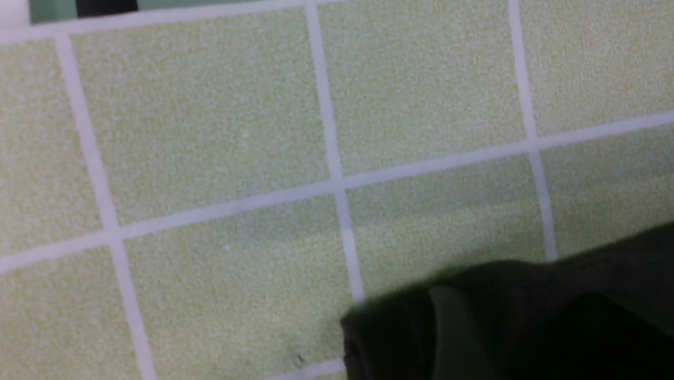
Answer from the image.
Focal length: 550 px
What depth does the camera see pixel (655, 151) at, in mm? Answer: 130 millimetres.
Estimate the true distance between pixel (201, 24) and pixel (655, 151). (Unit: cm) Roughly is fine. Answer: 11 centimetres.
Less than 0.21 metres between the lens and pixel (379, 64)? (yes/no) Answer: Yes.
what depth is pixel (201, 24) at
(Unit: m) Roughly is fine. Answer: 0.11 metres.
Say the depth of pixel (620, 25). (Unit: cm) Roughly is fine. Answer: 13 centimetres.
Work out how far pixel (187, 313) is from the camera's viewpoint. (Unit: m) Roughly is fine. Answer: 0.11 metres.
